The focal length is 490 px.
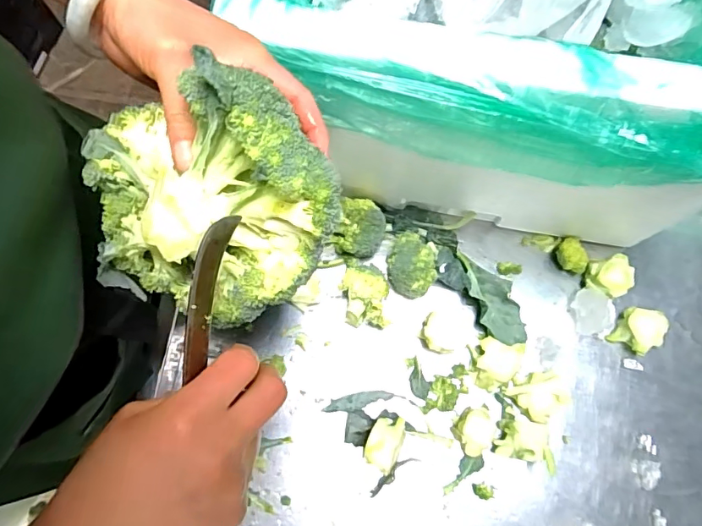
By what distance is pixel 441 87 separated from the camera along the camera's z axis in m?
0.32

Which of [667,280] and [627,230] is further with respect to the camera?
[667,280]

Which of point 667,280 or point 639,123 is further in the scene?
point 667,280

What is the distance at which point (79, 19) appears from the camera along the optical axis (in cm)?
27.8

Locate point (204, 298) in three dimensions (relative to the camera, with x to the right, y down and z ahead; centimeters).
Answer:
(-7.0, 1.7, 23.4)

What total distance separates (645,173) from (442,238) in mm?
222

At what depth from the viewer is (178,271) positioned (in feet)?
1.00

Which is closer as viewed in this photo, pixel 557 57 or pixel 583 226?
pixel 557 57

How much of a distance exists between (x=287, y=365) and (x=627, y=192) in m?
0.36

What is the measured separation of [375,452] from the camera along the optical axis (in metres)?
0.44

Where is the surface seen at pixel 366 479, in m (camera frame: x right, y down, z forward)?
(0.015, 0.211, 0.476)

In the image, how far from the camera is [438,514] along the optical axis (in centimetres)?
46.9

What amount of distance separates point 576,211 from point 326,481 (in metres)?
0.36

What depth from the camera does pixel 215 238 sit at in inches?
9.19

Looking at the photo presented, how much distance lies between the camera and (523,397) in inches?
18.79

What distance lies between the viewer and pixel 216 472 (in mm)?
224

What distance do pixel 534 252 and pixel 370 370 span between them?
0.22 metres

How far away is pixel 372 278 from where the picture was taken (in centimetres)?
48.8

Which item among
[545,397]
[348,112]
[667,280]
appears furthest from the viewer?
[667,280]

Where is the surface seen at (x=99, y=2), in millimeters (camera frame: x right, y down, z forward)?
(-142, -147, 276)

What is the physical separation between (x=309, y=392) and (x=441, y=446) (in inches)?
5.59

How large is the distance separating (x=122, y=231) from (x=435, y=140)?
0.726 feet

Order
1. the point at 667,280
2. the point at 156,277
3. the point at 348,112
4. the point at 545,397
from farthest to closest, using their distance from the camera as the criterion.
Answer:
the point at 667,280
the point at 545,397
the point at 348,112
the point at 156,277
